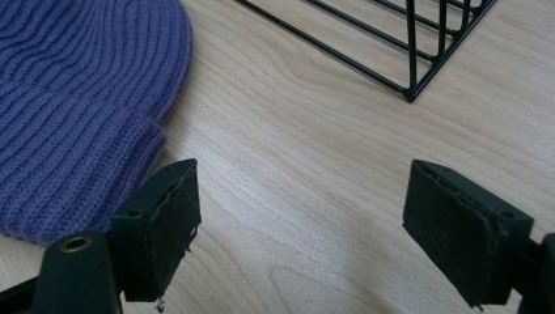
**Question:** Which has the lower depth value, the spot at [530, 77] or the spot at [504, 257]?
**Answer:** the spot at [504, 257]

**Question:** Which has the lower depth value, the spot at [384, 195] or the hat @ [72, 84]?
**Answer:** the spot at [384, 195]

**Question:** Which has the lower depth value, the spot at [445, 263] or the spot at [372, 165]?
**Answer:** the spot at [445, 263]

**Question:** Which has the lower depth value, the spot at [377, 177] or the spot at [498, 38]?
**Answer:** the spot at [377, 177]

